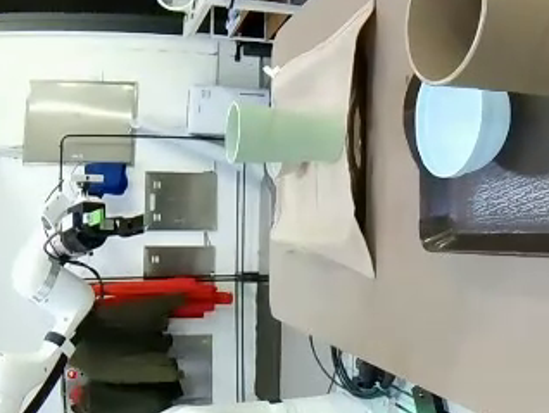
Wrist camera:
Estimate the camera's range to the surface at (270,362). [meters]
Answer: Roughly 4.42 meters.
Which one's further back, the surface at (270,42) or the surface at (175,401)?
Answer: Farther: the surface at (175,401)
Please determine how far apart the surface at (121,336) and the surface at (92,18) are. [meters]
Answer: It's about 2.24 meters.
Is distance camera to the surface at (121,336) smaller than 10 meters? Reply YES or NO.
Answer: YES
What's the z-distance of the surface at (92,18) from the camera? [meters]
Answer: The depth is 4.23 meters.
